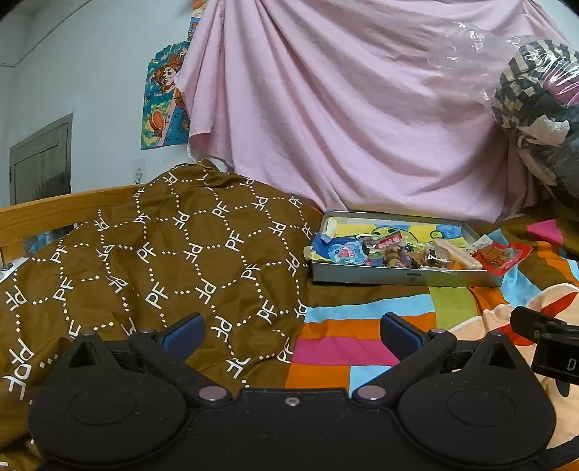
**Question:** I want to know how far the spot at 374,298 is from the camera. (in cm) A rough figure will do.
**Answer:** Somewhere near 41 cm.

**Question:** Estimate the distance that separates the spot at 296,161 and the spot at 374,298. (in cm) A rough figure will do.
**Answer:** Roughly 37 cm in a straight line.

**Question:** What's the camera's distance to the spot at 299,30 (cm)? A rough figure will do.
**Answer:** Around 55 cm.

**Question:** How far is the spot at 469,105 from where the picture was taken (cm)? A rough figure will do.
**Answer:** It's about 54 cm away.

**Question:** For this image, determine the depth of the spot at 477,215. (in cm) A rough figure will do.
**Answer:** That's 55 cm.

**Question:** Find the depth of the spot at 221,241. (in cm) A rough figure will do.
**Answer:** The spot at 221,241 sits about 43 cm away.

**Question:** Relative to the camera, is the spot at 285,261 nearer than the spot at 296,161? Reply YES or NO.
**Answer:** YES

